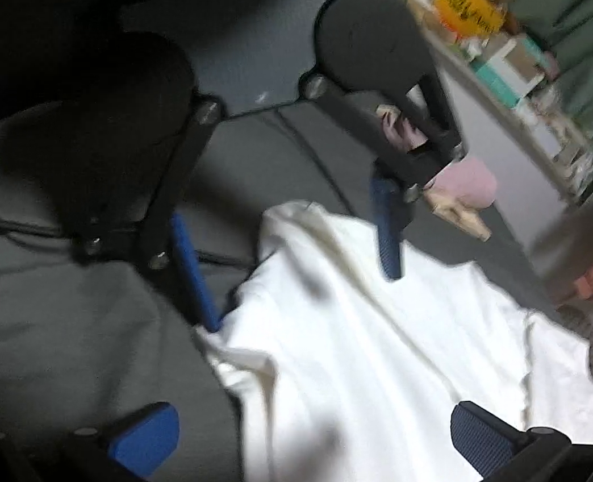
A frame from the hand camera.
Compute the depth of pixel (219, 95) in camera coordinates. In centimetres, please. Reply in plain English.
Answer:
The camera is 15.2 cm from pixel (219, 95).
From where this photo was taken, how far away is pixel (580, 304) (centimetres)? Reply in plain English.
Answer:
Estimated at 143.8 cm.
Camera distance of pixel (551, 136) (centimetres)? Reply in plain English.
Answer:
The camera is 113.2 cm from pixel (551, 136).
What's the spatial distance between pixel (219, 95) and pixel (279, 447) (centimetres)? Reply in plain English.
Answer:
About 14.6 cm, straight-line.
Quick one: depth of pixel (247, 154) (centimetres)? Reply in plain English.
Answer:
It's roughly 30.3 cm from the lens.
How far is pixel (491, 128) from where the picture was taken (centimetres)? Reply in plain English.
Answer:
104.3 cm or so.
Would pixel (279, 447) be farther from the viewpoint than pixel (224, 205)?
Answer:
No.
